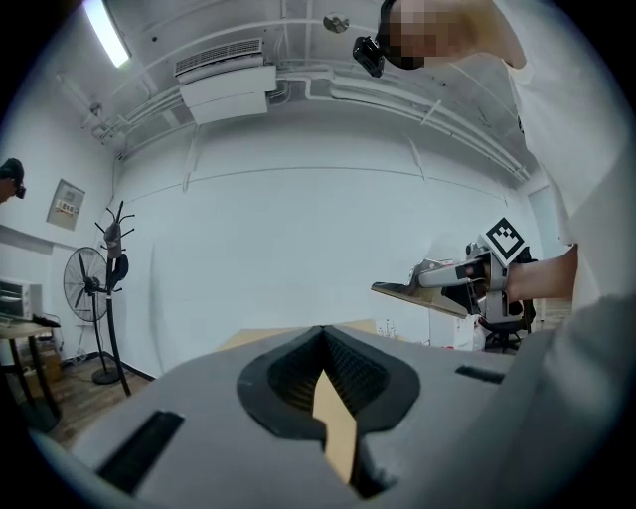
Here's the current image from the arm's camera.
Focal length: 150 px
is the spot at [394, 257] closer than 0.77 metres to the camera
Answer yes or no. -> No
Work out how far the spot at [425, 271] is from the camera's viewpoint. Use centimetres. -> The camera is 22.0 centimetres from the spot at [425, 271].
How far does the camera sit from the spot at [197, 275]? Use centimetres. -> About 106.5 centimetres from the camera.
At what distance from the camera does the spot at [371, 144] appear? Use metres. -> The depth is 1.483 metres.
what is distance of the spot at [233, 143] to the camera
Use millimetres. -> About 1337 millimetres.
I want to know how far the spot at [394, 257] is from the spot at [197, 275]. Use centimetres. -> Estimated: 171.6 centimetres.
